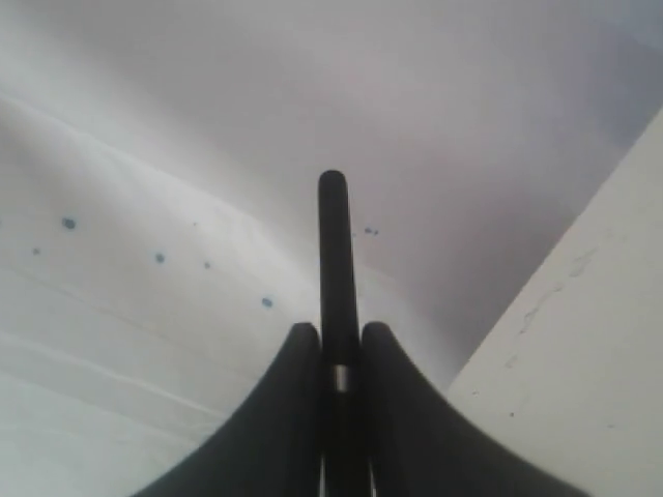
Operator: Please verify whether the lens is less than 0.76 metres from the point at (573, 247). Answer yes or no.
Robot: yes
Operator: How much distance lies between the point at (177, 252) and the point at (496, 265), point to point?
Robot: approx. 278 millimetres
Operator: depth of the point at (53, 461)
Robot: approx. 549 millimetres
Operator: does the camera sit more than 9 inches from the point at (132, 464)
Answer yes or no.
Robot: yes
